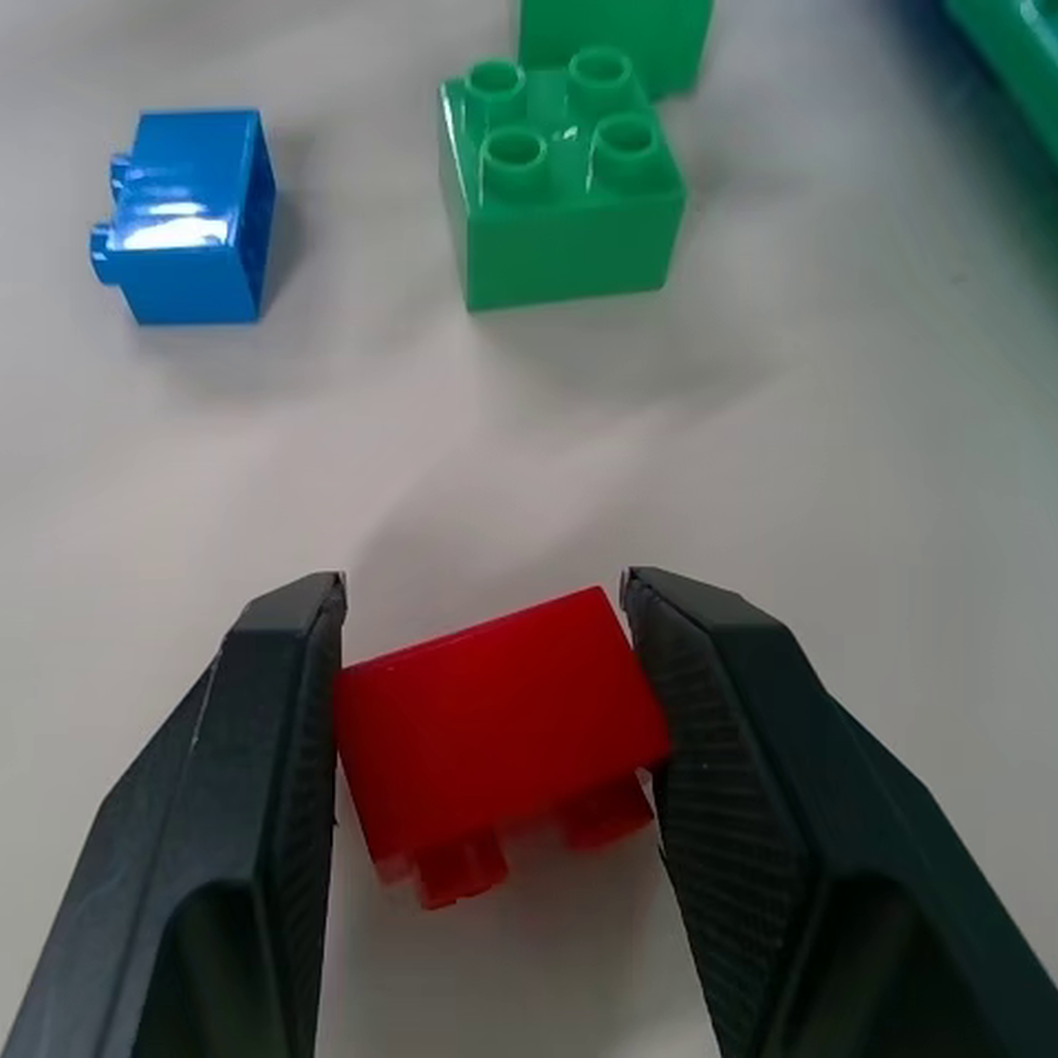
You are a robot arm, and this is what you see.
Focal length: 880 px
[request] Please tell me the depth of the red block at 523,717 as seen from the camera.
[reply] ~8.5cm.
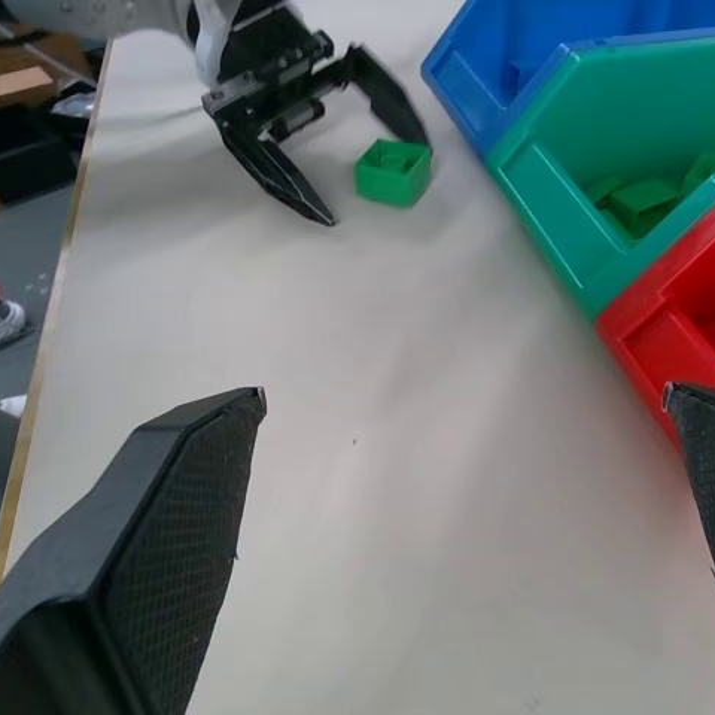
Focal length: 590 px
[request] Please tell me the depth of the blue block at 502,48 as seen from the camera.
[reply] ~35.3cm.
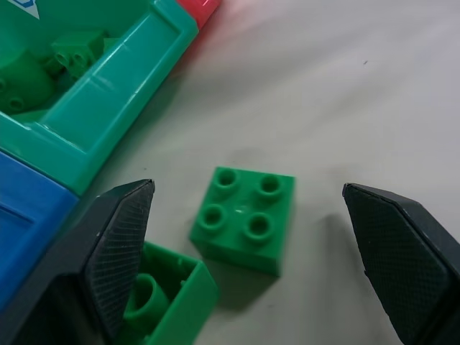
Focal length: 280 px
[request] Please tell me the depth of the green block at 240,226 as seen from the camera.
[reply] ~9.9cm.
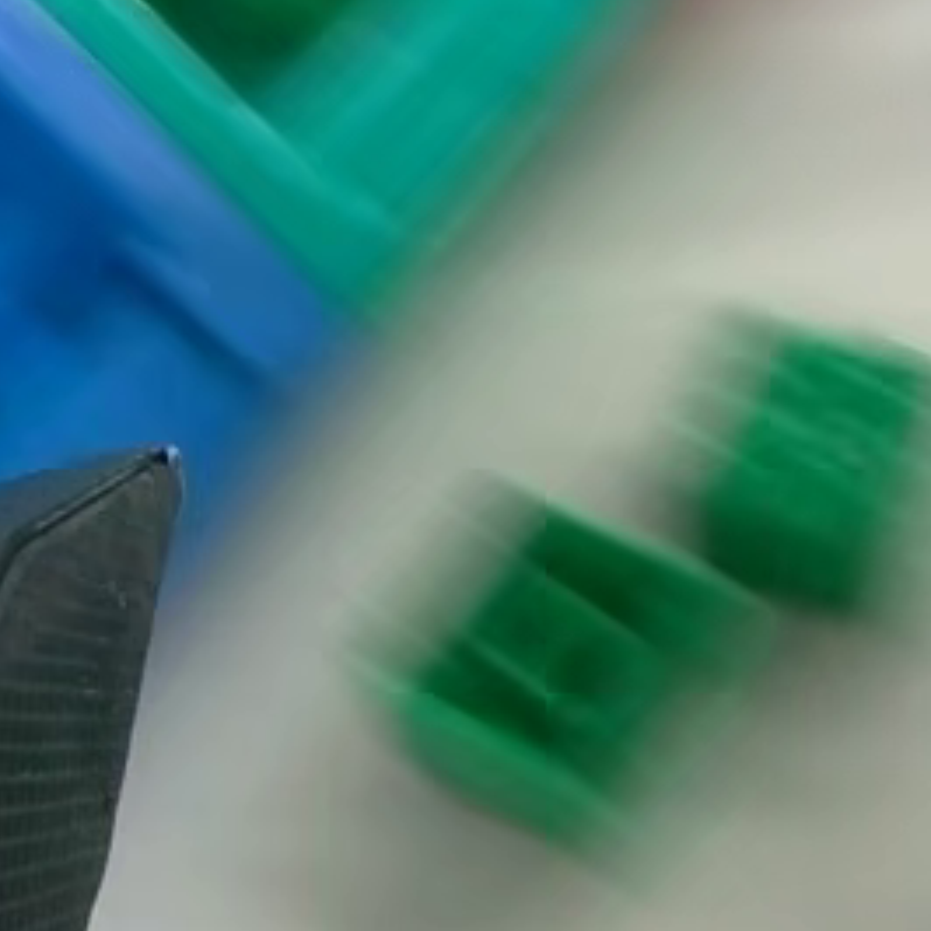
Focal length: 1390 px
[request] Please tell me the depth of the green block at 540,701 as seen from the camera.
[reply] ~16.3cm.
